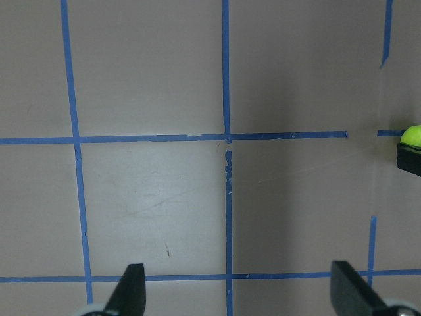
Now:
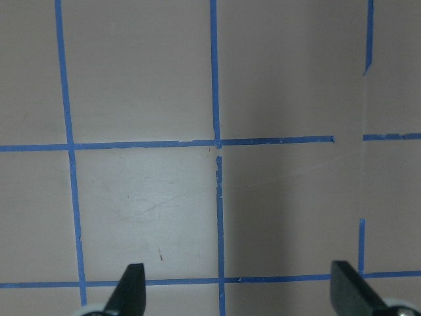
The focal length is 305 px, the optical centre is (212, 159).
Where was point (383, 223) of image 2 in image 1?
[395, 221]
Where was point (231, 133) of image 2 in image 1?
[241, 127]
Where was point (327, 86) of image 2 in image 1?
[342, 80]
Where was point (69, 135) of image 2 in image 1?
[75, 128]
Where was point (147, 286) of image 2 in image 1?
[152, 283]
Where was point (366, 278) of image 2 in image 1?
[376, 276]
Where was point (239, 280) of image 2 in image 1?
[247, 277]
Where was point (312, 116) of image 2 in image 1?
[325, 110]
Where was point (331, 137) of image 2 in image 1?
[345, 132]
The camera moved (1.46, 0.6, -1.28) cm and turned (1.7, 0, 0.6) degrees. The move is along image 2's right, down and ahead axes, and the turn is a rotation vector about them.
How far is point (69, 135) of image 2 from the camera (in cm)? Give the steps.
Match in image 1: (75, 128)
Lens distortion: small
Without the rotation = (75, 128) rotated by (-1.7, 0, -0.6) degrees = (75, 139)
Parallax in x = 75 - 69 = 6 px, too small to triangulate
Depth by eye ≈ 49.4 cm
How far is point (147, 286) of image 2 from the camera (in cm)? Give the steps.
Match in image 1: (152, 283)
Lens distortion: small
Without the rotation = (152, 283) rotated by (-1.7, 0, -0.6) degrees = (153, 294)
Parallax in y = 294 - 286 = 8 px, too small to triangulate
Depth by eye ≈ 52.7 cm
